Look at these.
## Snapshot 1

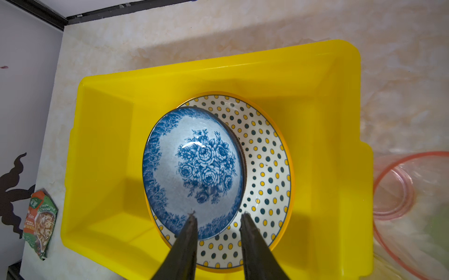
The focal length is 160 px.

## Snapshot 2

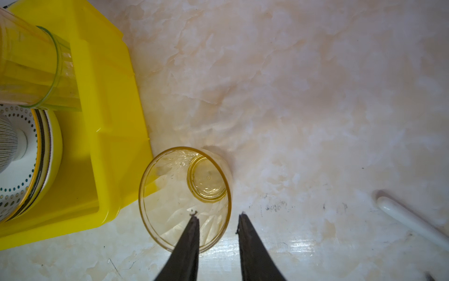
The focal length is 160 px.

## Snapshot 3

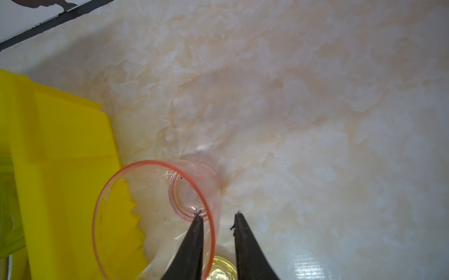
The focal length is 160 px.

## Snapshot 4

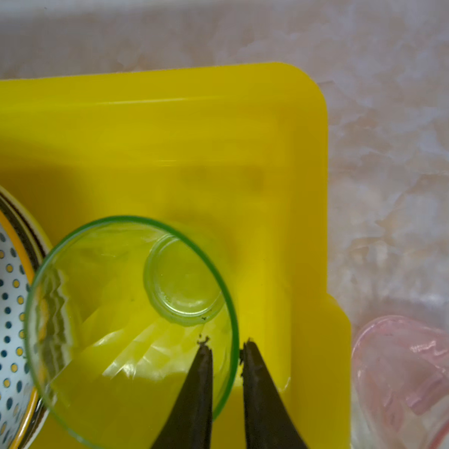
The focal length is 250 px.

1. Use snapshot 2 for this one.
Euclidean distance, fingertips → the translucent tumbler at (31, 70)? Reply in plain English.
About 20.4 cm from the translucent tumbler at (31, 70).
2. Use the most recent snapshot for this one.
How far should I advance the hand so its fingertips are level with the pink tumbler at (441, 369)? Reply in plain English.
Close to 4.5 cm.
